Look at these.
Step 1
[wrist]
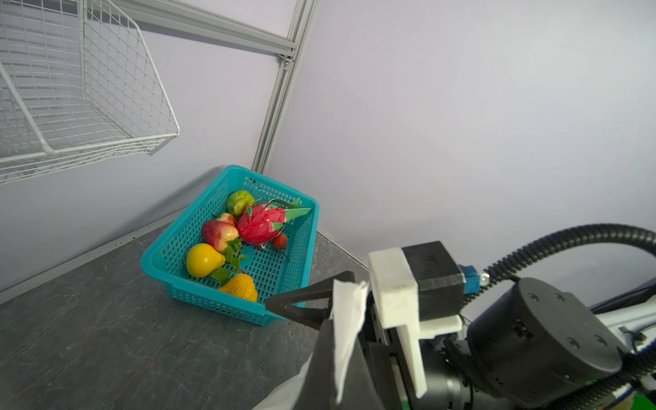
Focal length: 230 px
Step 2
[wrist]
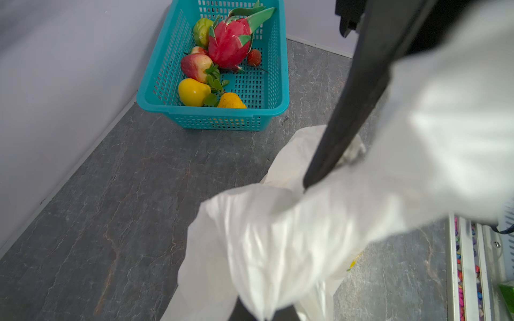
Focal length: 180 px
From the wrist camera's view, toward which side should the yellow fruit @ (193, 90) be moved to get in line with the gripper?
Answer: right
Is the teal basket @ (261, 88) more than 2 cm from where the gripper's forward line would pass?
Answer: Yes.
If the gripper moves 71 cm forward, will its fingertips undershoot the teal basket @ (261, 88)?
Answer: No.
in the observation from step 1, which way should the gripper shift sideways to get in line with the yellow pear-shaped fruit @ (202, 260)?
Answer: left
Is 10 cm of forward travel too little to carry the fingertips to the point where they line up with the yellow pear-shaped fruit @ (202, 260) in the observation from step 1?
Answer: Yes.
